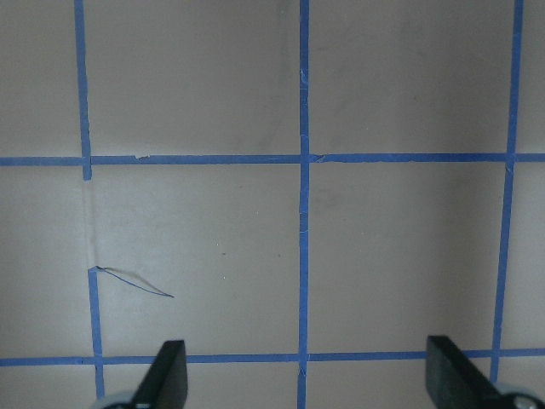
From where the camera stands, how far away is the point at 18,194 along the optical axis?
0.449 meters

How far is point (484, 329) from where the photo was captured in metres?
0.483

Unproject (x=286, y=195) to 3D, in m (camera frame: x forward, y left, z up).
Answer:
(0.456, -0.014, 0.010)

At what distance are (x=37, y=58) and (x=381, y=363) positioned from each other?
20.85 inches

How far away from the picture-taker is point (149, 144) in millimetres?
445

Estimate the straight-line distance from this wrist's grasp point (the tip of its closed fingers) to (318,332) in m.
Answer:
0.335

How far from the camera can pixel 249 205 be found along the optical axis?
0.456 meters

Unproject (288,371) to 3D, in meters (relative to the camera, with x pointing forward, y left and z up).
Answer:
(0.483, -0.017, -0.203)

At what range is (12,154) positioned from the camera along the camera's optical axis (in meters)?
0.443

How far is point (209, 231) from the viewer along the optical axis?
18.08 inches

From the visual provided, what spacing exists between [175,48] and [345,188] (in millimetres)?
244

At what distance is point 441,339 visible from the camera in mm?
139

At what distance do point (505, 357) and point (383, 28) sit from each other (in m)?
0.421

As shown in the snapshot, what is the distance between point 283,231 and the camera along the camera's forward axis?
461 millimetres

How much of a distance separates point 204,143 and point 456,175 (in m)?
0.291

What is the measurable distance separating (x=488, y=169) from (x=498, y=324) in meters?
0.191

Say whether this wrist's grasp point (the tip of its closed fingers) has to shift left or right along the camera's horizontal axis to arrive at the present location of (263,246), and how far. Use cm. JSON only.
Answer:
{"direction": "left", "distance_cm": 2.4}

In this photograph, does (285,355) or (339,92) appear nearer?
(339,92)

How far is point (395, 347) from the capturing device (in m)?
0.483

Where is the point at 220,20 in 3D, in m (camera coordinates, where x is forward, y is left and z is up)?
(0.430, 0.059, 0.199)

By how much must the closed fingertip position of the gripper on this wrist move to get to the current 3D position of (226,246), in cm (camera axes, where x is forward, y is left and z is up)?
(30.2, 6.8, 0.9)

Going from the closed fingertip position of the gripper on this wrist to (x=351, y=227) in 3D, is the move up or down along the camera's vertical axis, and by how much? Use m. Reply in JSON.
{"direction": "up", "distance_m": 0.030}

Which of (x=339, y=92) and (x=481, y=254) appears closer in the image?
(x=339, y=92)

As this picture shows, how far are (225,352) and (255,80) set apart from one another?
32.1 centimetres
